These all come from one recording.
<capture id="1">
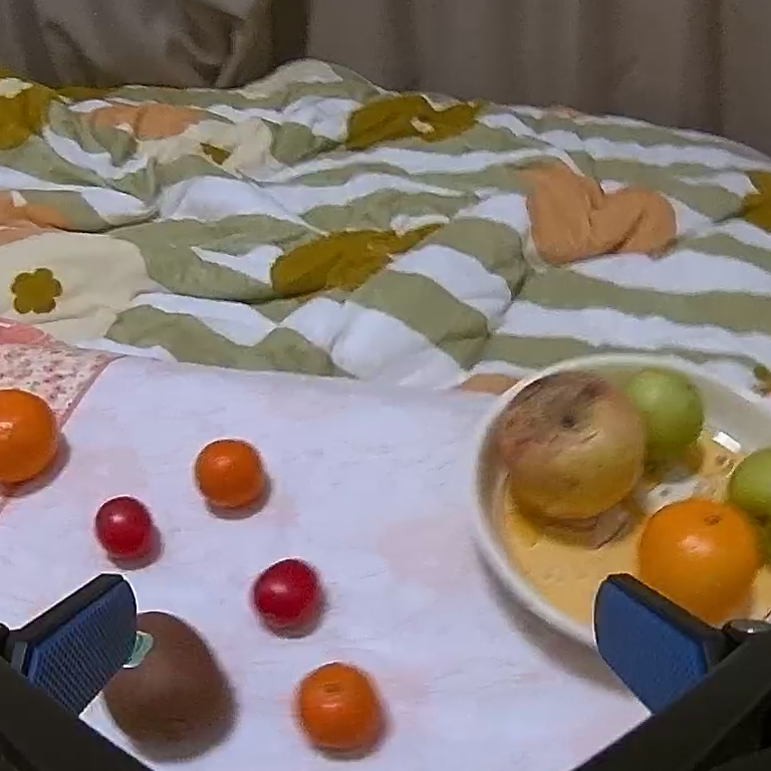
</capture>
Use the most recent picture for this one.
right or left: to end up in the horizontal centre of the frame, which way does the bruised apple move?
left
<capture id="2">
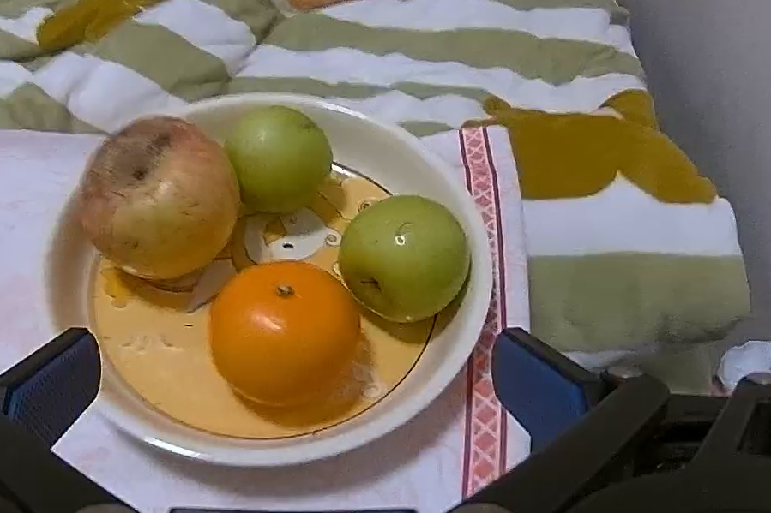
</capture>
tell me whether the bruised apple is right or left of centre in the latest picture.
left
